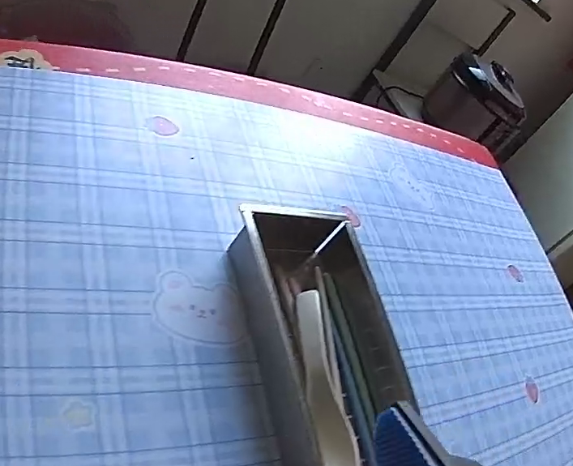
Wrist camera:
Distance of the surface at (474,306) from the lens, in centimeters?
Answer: roughly 49.2 cm
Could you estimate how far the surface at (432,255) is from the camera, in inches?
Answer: roughly 19.7 in
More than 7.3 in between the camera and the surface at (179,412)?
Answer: yes
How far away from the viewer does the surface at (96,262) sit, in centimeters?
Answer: roughly 30.1 cm
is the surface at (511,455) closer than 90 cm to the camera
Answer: yes
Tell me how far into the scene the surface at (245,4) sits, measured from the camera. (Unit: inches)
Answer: roughly 46.8 in
